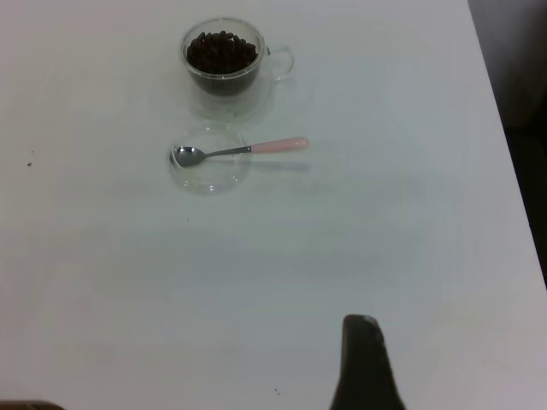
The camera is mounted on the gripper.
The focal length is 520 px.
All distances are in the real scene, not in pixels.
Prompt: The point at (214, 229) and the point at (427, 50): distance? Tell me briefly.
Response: About 13.4 inches apart.

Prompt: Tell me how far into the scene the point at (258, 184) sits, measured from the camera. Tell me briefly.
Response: Close to 21.2 inches.

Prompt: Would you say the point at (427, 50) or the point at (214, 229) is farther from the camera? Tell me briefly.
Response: the point at (427, 50)

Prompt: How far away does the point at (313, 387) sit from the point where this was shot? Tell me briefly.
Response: The camera is 17.3 inches from the point at (313, 387).

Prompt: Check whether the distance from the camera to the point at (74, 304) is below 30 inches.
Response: yes

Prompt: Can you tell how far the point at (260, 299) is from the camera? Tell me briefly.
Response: Depth: 18.8 inches.

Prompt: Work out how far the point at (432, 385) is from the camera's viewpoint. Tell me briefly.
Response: Approximately 17.3 inches.

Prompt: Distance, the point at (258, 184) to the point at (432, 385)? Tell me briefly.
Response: ~9.8 inches

